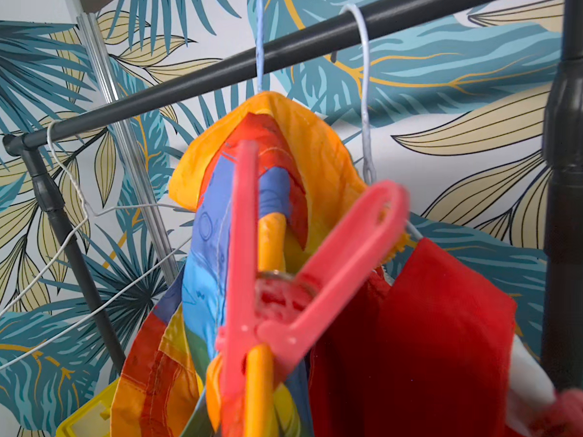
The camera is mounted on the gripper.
What's the camera's distance to point (x=146, y=53) (cm)?
Approximately 69.7 centimetres
what's the real distance point (x=576, y=139) to point (x=146, y=53)
(in cm)
Approximately 75.5 centimetres
Guess how far point (x=576, y=139) is from the lens. (in cm)
Approximately 18.7 centimetres
between point (x=61, y=318) and point (x=247, y=378) which is further from camera
Point (x=61, y=318)
Depth of point (x=146, y=58) from the viewer (cm)?
Approximately 70.2 centimetres
